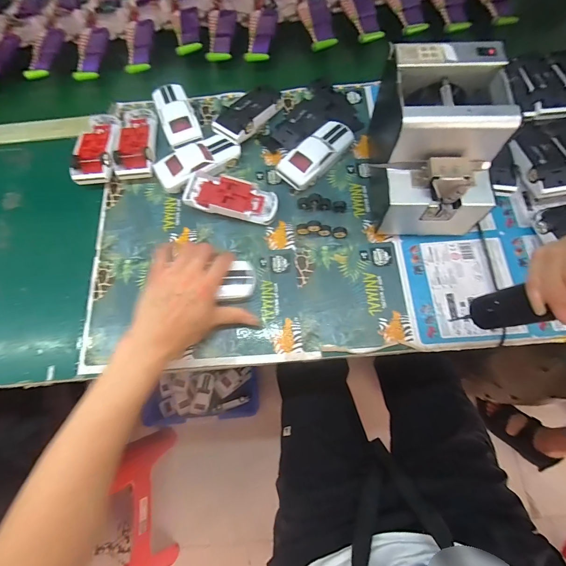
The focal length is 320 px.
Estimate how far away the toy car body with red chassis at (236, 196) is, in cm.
45.2
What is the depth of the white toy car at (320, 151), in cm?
47.2
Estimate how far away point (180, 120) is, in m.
0.49
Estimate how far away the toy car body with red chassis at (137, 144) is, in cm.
49.6
